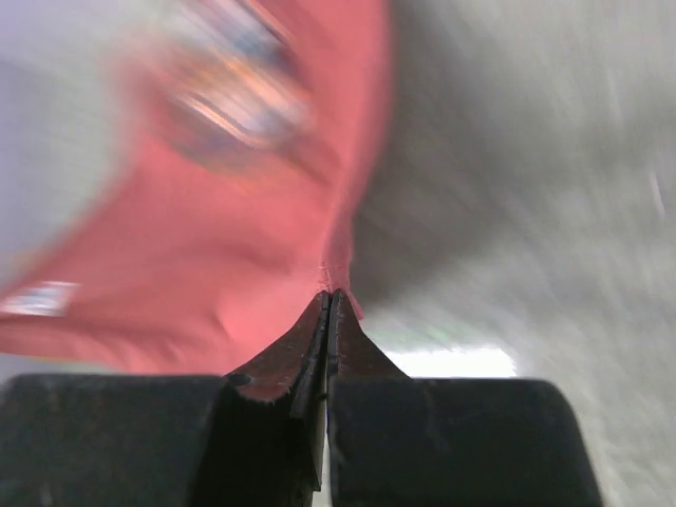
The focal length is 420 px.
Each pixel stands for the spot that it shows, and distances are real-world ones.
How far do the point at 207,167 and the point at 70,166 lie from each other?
336 mm

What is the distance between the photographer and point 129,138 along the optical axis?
53.9 centimetres

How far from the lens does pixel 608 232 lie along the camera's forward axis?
26.9 centimetres

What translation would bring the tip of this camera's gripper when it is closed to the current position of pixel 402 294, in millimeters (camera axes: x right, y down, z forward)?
(52, 17, 199)

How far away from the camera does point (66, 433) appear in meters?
0.031

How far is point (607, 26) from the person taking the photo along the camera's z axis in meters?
0.264

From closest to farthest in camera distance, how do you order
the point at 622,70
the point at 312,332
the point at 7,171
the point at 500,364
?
the point at 312,332, the point at 622,70, the point at 500,364, the point at 7,171

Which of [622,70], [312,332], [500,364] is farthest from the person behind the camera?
[500,364]

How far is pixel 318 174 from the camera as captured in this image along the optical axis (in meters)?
0.370

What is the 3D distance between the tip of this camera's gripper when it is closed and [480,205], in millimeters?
201

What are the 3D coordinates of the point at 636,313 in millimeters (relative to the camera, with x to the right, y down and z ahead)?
(185, 39, 262)

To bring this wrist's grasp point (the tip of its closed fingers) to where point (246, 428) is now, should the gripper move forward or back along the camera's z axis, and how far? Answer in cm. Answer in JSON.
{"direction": "back", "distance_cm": 10.5}

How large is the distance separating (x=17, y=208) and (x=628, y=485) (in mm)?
915

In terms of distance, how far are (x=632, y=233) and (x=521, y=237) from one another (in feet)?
0.219

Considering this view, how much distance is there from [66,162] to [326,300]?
0.675m

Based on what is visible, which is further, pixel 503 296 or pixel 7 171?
pixel 7 171

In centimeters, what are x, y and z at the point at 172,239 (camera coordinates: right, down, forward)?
(-19.2, -1.4, 45.6)

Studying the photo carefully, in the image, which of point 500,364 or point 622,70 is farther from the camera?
point 500,364

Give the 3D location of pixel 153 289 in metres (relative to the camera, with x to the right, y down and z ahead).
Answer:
(-0.208, 0.041, 0.446)

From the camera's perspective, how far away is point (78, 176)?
61.7 centimetres

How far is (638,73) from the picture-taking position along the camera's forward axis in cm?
25.6

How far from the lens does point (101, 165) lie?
582mm

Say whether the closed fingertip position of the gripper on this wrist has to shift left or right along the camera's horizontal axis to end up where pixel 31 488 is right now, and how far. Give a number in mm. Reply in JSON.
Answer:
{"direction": "left", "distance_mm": 17}

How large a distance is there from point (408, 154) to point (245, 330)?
0.716ft

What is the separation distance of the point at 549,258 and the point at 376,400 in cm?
29.1

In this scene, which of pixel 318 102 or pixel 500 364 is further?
pixel 318 102

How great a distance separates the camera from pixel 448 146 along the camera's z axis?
32.2 centimetres
